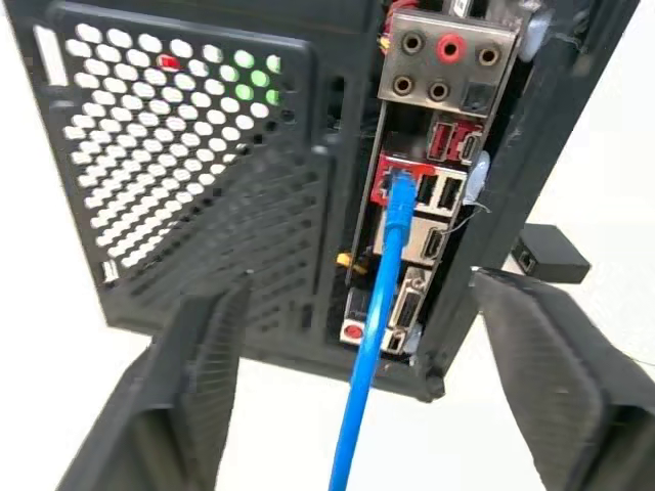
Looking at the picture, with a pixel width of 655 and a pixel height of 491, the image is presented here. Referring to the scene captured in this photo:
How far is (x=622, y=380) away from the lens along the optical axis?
0.202 ft

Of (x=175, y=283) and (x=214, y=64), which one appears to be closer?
(x=214, y=64)

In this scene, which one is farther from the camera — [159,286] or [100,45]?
[159,286]

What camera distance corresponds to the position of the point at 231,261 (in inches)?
7.28

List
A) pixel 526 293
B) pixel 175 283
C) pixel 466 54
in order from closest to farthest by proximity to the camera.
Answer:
pixel 526 293, pixel 466 54, pixel 175 283

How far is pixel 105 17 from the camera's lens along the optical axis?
13.1 centimetres

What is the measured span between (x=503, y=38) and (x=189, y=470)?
0.134 m

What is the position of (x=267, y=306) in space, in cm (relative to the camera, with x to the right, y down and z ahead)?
(-2.7, 3.0, 19.9)

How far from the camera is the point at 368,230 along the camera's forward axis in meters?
0.167

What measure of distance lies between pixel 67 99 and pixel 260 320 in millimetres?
127

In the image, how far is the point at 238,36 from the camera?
5.03 inches

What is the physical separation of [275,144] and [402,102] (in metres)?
0.047

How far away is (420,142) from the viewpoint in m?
0.150

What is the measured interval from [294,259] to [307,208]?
0.028 m

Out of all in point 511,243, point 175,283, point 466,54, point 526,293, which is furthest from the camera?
point 175,283

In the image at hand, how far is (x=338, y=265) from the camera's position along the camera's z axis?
177 mm

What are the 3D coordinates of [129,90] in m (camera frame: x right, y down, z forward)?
(-0.069, -0.056, 0.144)

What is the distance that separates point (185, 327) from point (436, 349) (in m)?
0.157

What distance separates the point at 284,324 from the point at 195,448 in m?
0.141

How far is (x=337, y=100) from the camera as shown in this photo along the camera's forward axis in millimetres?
135

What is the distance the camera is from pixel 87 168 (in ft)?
0.547

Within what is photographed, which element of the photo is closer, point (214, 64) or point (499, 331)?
point (499, 331)

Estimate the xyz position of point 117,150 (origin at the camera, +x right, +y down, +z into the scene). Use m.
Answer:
(-0.082, -0.038, 0.160)
